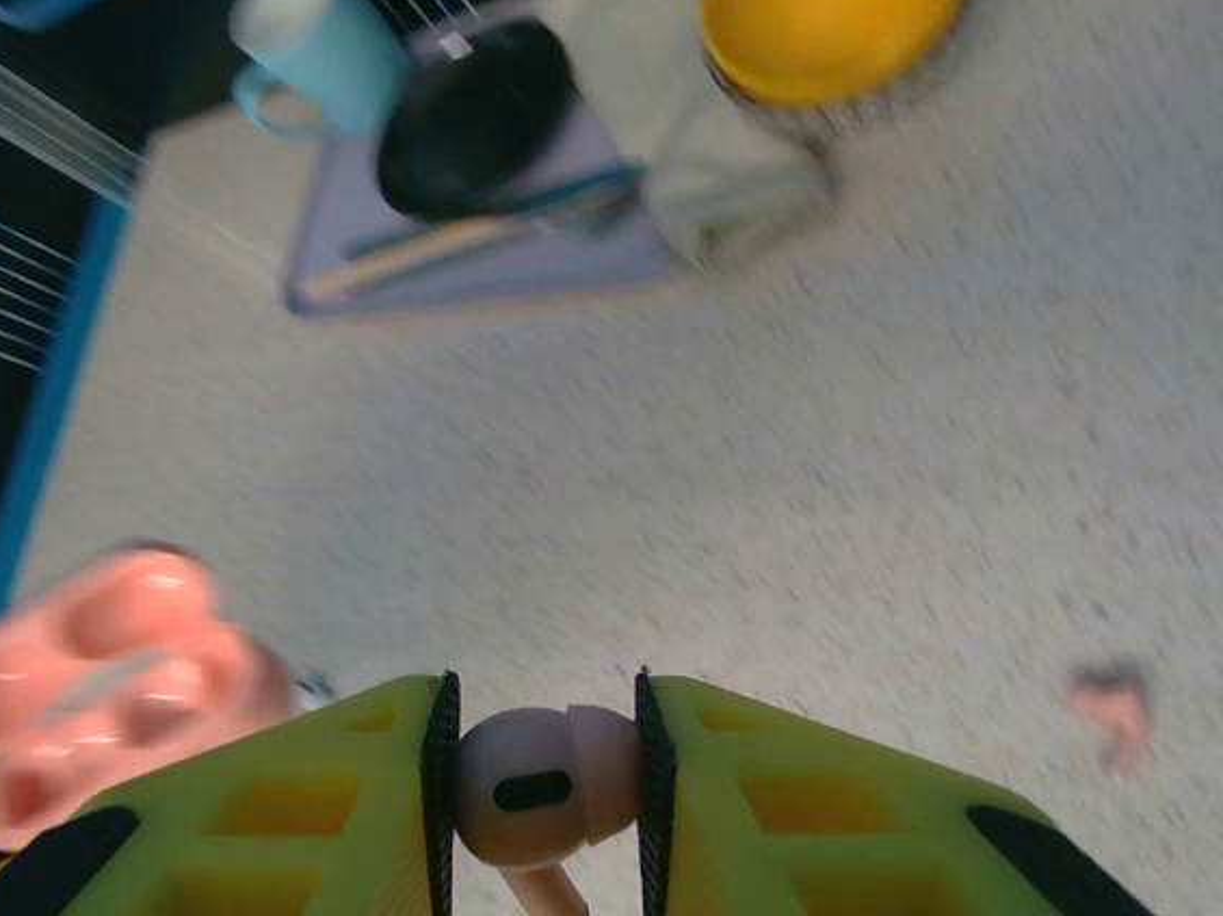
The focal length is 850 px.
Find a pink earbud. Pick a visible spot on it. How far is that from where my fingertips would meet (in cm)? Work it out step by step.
Where the fingertips would meet: at (546, 719), depth ≈ 9.3 cm
Pink earbud: at (527, 789), depth ≈ 8.1 cm
Ahead = object depth − fingertip depth = 8.1 − 9.3 = -1.2 cm
Right of the fingertips ≈ -0.2 cm
Down from the fingertips ≈ 0.2 cm
Straight-line distance = √(ahead² + right² + down²) = √((-1.2)² + (-0.2)² + 0.2²) = 1.2 cm
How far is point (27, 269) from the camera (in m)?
0.768
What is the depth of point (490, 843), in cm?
8.2
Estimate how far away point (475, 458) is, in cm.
47.0
